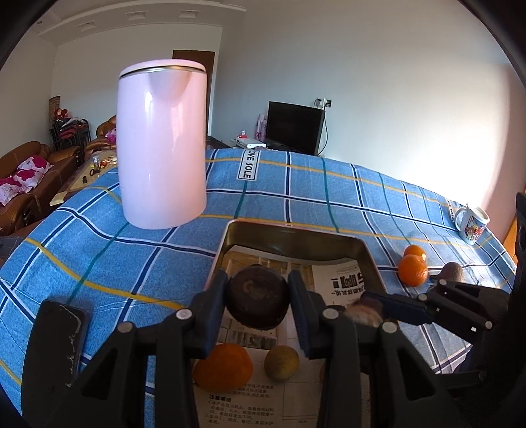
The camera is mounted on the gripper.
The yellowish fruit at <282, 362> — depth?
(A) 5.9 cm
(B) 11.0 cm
(B) 11.0 cm
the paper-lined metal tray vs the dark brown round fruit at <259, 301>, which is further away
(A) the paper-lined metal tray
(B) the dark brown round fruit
(A) the paper-lined metal tray
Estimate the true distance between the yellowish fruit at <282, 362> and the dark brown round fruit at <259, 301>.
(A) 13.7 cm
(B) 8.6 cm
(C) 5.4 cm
(C) 5.4 cm
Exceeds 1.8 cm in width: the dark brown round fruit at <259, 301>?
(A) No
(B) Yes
(B) Yes
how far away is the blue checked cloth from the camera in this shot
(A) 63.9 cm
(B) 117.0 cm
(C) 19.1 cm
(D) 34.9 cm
(C) 19.1 cm
